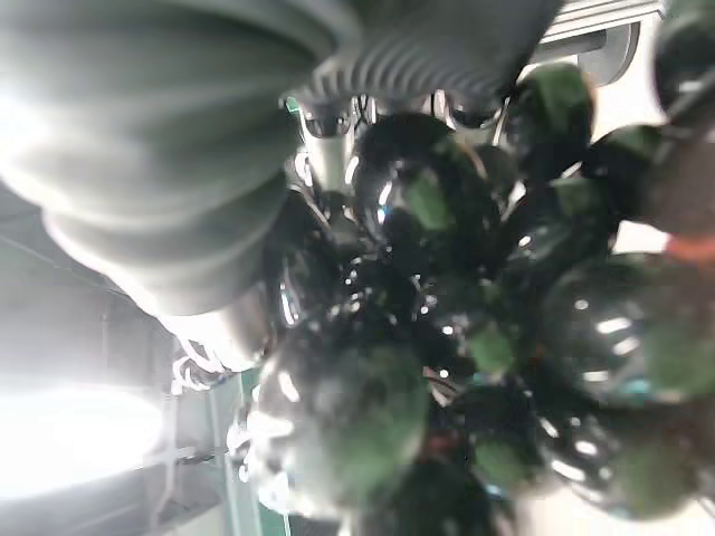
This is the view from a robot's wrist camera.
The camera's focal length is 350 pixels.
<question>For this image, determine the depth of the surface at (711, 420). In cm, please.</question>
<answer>6.4 cm</answer>
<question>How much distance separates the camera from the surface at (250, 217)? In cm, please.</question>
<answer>6.4 cm</answer>
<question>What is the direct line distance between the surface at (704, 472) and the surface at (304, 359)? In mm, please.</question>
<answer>87 mm</answer>
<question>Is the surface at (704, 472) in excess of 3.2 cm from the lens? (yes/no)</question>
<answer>Yes</answer>
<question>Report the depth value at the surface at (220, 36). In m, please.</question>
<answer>0.046 m</answer>
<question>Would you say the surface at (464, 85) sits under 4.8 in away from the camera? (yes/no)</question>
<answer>Yes</answer>
